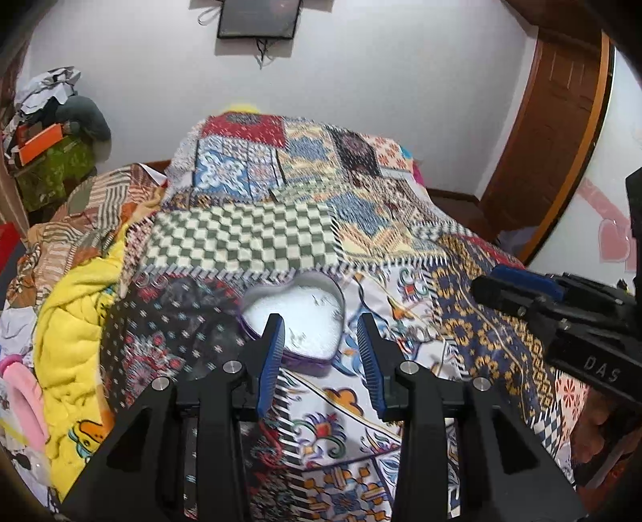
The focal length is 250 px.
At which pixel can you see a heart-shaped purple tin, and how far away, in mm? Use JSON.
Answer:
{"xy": [316, 357], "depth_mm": 185}

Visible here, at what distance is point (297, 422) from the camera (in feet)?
0.537

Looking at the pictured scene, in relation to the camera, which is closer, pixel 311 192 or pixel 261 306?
pixel 261 306

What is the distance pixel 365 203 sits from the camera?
40.4 cm

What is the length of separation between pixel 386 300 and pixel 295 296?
104mm

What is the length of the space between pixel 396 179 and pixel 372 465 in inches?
28.48

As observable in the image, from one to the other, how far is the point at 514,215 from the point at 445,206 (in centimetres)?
62.3

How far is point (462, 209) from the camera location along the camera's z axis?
1.924 metres

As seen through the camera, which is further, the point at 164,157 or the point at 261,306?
the point at 164,157

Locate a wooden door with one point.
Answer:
(553, 133)

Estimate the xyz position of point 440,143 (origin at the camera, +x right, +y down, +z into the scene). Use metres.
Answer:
(0.900, -0.876, 1.579)

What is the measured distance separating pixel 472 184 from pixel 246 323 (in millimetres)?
2420

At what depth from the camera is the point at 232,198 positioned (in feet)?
1.510

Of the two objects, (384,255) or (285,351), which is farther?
(384,255)

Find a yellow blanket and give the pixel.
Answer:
(76, 333)

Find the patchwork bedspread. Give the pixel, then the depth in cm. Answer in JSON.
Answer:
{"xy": [249, 237], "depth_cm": 29.6}

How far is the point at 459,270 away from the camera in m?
0.325

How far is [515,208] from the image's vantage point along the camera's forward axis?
1.491 m

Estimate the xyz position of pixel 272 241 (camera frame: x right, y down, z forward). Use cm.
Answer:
(-6.0, -2.0, 29.0)

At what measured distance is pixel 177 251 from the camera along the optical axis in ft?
0.831

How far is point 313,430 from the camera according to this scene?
6.33 inches
